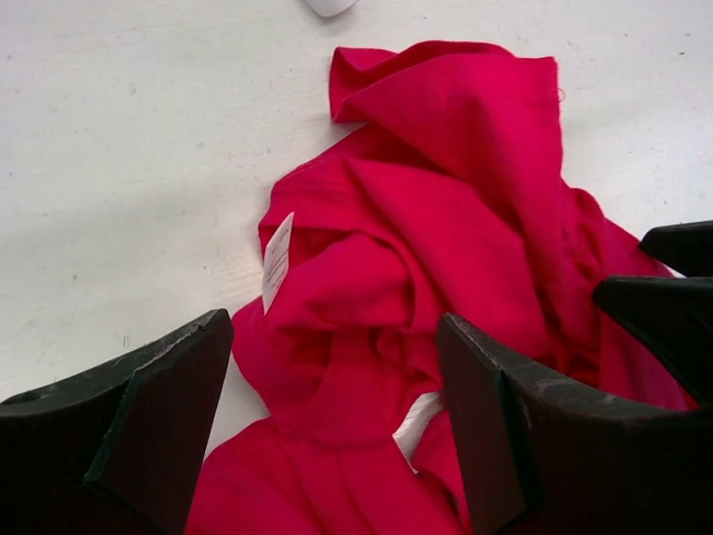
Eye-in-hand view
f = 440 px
Operator: What's the camera's distance to the point at (541, 350)? (in centimetres)
Robot: ~20.8 centimeters.
Operator: i need the depth for the point at (283, 347)
(in centimetres)
Robot: ~20.1 centimeters.
Operator: What is the direct line distance between the point at (289, 366) and the point at (627, 133)? (in centimetres)
Robot: ~30.6 centimeters.
Operator: How much is the distance from the point at (539, 380) to the point at (115, 446)? (in centimetres)
Robot: ~8.1 centimeters.
Operator: Depth estimate for the point at (115, 446), please. (in centimetres)
Robot: ~7.9 centimeters.
